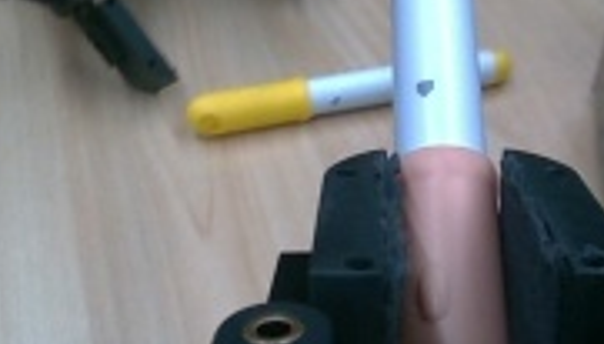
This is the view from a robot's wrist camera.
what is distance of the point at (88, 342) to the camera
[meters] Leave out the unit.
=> 0.234
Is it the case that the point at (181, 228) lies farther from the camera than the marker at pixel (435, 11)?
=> yes
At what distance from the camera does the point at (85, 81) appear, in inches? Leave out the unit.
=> 12.2
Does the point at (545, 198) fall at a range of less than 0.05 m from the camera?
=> no
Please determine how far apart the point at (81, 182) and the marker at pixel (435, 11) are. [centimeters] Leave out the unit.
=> 17.8
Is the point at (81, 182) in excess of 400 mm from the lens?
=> no
